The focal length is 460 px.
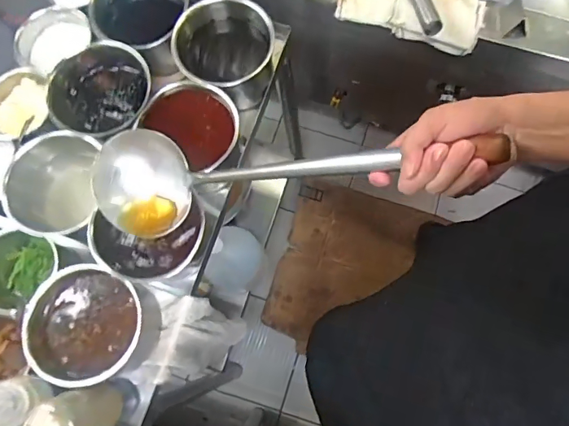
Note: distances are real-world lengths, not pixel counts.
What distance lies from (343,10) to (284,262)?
2.827ft

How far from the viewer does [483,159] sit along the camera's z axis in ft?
1.279

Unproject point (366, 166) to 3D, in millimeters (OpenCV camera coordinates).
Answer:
(83, -47, 456)

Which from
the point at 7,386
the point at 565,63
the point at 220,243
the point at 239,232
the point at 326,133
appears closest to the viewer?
the point at 7,386

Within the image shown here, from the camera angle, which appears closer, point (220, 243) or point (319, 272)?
point (220, 243)

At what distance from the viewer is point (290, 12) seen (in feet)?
3.076

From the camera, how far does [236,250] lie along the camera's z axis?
104.7 centimetres

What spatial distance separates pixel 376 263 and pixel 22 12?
4.647ft

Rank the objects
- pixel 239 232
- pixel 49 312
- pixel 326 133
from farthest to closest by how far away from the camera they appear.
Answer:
pixel 326 133 → pixel 239 232 → pixel 49 312

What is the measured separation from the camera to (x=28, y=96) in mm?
810

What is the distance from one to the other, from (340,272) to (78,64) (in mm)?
1042

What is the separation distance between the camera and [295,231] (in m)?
1.538

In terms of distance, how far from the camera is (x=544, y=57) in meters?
0.787

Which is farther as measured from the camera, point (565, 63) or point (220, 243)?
point (220, 243)

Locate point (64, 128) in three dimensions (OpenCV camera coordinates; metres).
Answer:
(-0.335, -0.130, 0.725)

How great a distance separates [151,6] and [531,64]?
701 millimetres

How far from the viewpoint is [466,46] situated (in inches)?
31.60

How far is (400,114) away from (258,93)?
50.7 cm

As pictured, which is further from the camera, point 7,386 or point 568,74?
point 568,74

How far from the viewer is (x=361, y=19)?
0.836 meters

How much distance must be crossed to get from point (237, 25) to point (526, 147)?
544mm

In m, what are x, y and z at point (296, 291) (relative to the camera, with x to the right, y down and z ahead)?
(0.041, 0.254, 1.484)

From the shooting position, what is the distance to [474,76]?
0.902 m
